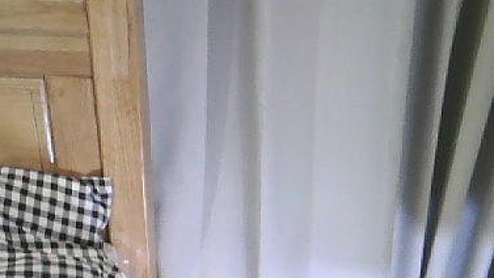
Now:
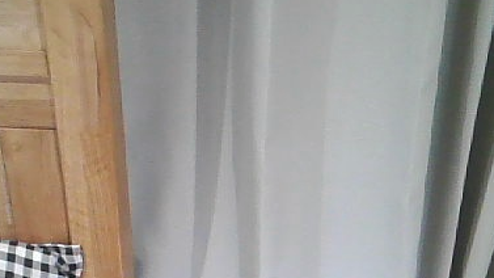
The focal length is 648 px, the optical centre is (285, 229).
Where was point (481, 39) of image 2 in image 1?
[450, 8]
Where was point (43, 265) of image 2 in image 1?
[81, 194]
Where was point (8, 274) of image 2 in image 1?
[52, 200]
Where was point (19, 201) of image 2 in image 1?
[60, 139]
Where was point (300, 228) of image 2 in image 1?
[296, 170]
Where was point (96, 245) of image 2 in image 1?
[124, 178]
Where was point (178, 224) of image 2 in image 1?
[192, 167]
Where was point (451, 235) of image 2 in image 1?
[427, 182]
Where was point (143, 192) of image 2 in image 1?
[162, 138]
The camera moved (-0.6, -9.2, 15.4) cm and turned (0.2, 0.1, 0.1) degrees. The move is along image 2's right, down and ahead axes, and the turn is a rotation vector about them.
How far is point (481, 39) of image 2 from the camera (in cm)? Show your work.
Same point in image 1: (450, 8)
Lens distortion: small
Without the rotation = (450, 8) rotated by (-0.2, -0.1, -0.1) degrees = (448, 10)
Shift in x = 448 − 481 = -33 px
Pixels from centre = 448 − 285 = 163 px
Depth = (focal length × move right − pixels from centre × move ahead) / shift = (648 × (-0.6) − 163 × 15.4) / (-33) = (-388.8 − 2510.2) / (-33) = -2899 / (-33) = 87.8 cm
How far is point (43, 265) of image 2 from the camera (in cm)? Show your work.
Same point in image 1: (81, 194)
Lens distortion: small
Without the rotation = (81, 194) rotated by (-0.2, -0.1, -0.1) degrees = (80, 197)
Shift in y = 197 − 265 = -68 px
Pixels from centre = 197 − 229 = -32 px
Depth = (focal length × move down − pixels from centre × move ahead) / shift = (648 × (-9.2) − (-32) × 15.4) / (-68) = (-5961.6 − (-492.8)) / (-68) = -5468.8 / (-68) = 80.4 cm
